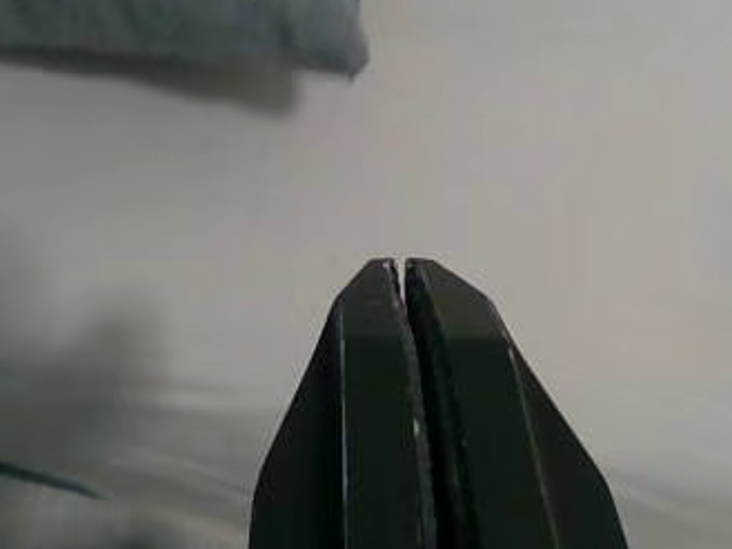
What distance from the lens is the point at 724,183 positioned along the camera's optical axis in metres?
0.274

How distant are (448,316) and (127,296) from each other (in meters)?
0.204

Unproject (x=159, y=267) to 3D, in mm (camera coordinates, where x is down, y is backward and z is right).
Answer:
(-2, -277, -64)

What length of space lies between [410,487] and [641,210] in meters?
0.220

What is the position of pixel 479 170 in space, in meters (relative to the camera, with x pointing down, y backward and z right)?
(-0.033, -0.282, 0.035)

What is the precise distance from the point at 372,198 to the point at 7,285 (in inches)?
4.64

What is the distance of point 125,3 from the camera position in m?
0.246

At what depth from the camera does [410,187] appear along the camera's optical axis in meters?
0.280

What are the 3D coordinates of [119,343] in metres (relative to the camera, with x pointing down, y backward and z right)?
(0.021, -0.278, -0.076)

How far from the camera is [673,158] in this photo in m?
0.279

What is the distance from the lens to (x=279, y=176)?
0.281m

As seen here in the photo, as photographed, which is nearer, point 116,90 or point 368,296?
point 368,296

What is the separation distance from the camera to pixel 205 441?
0.915 feet

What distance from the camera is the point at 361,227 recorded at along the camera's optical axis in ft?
0.908

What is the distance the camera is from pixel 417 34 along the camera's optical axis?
0.297 m

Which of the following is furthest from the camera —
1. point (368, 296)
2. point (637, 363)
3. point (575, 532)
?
point (637, 363)

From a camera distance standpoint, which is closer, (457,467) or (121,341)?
(457,467)

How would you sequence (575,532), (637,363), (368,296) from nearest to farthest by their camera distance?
1. (575,532)
2. (368,296)
3. (637,363)

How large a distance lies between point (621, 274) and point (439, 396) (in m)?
0.201

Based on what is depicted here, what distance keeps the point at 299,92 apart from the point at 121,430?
122 millimetres

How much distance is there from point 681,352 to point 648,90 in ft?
0.279

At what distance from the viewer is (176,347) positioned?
27.5 centimetres

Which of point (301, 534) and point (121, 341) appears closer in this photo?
point (301, 534)
